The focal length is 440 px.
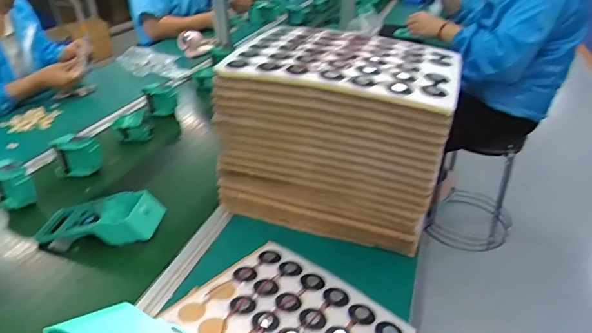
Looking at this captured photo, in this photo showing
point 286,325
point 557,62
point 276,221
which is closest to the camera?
point 286,325

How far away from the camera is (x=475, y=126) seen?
149.3 cm

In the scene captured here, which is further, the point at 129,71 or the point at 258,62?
the point at 129,71

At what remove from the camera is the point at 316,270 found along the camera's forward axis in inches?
23.46

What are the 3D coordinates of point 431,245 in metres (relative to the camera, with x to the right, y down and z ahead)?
(0.569, 0.332, 1.833)

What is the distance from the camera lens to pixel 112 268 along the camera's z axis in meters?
0.641

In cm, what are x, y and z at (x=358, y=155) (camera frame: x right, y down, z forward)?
(8.5, -1.5, 59.6)

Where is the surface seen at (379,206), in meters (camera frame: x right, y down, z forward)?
(0.118, 0.057, 0.616)

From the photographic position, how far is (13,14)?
119.9 cm

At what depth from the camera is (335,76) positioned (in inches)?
22.10

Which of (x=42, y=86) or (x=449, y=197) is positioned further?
(x=449, y=197)

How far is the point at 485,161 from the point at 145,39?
144.2cm

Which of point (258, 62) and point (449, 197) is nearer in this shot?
point (258, 62)

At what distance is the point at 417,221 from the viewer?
0.601 meters

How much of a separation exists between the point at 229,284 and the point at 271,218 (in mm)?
153

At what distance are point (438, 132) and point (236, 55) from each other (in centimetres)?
30.6

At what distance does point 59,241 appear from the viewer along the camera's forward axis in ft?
2.233

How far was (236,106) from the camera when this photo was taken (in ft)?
2.014

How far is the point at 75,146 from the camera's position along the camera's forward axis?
826mm

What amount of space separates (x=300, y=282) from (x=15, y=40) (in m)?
1.107

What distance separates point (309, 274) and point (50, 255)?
0.404 m

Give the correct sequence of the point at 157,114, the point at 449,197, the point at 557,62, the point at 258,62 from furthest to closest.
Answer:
1. the point at 449,197
2. the point at 557,62
3. the point at 157,114
4. the point at 258,62

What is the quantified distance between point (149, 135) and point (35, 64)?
0.512 m
